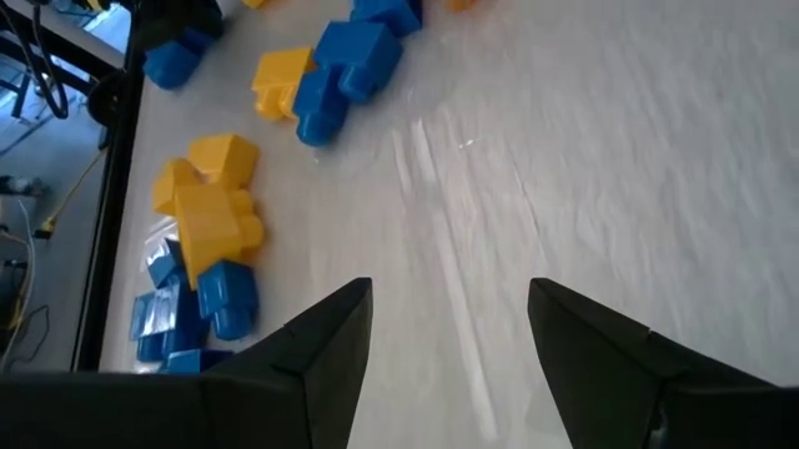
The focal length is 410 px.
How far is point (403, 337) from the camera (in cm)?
26.1
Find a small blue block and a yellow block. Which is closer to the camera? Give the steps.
Small blue block: at (320, 107), depth: about 32.0 cm
Yellow block: at (284, 66), depth: about 35.7 cm
Compare the depths: 32.0 < 35.7
Answer: small blue block
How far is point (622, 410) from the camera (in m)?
0.07
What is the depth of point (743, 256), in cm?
19.1
